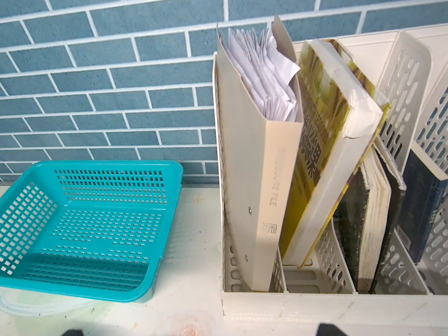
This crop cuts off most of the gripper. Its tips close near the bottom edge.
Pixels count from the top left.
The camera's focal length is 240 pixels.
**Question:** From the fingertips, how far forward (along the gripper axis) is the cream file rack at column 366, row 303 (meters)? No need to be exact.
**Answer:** 0.15m

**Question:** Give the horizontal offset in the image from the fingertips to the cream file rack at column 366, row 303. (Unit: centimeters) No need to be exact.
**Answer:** right 21cm

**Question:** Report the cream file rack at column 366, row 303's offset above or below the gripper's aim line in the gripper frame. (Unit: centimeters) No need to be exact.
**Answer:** down 15cm

